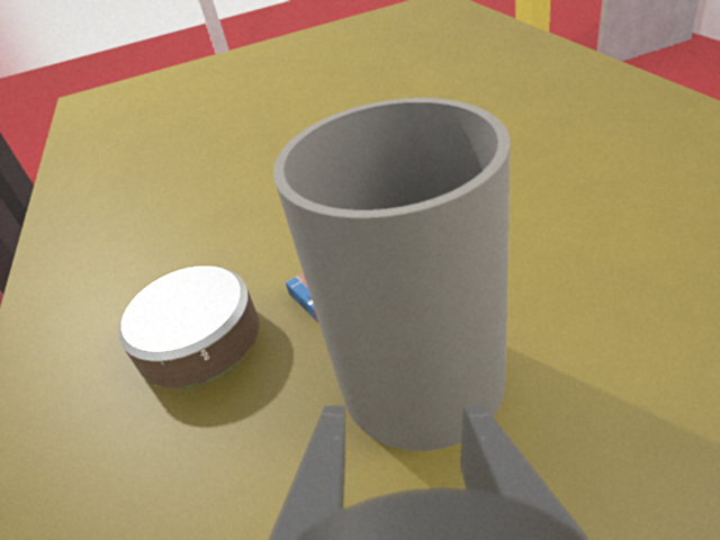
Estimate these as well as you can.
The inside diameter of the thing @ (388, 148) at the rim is 88mm.
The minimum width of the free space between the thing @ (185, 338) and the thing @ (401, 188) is 66mm.
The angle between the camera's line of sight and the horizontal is 39°.
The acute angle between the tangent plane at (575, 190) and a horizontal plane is 0°.
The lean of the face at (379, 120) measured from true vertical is 0°.
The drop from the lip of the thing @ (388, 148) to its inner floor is 142mm.
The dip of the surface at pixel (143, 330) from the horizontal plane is 0°.
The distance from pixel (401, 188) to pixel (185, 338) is 157mm.
